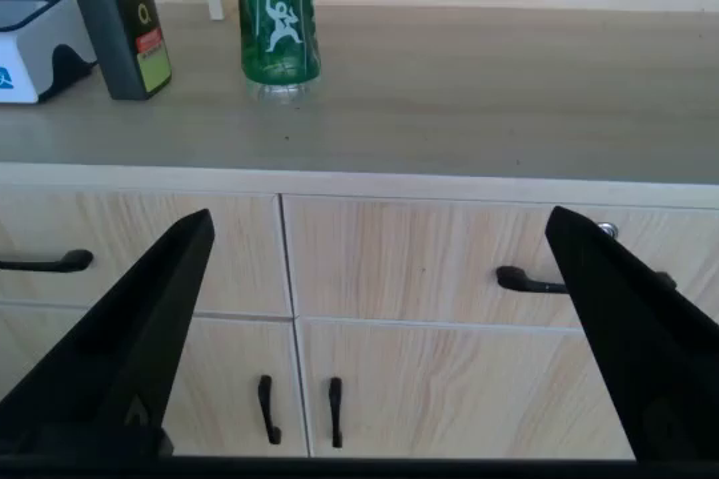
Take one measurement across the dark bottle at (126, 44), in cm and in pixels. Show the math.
Actual size ~ 6.0 cm
Edges: (96, 55), (161, 33)
Size in pixels = sqrt((161 - 96)**2 + (55 - 33)**2) = 69 px
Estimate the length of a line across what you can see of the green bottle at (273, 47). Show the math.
Actual size ~ 5.8 cm
Edges: (241, 49), (317, 46)
Size in pixels = sqrt((317 - 241)**2 + (49 - 46)**2) = 76 px
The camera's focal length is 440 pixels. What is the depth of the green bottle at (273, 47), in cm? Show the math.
Depth = focal length * actual size / size in pixels = 440 * 5.8 / 76 = 33.6 cm
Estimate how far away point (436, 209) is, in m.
0.282
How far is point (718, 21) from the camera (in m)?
0.583
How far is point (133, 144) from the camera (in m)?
0.312
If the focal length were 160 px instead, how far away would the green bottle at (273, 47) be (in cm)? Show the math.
Depth = focal length * actual size / size in pixels = 160 * 5.8 / 76 = 12.2 cm
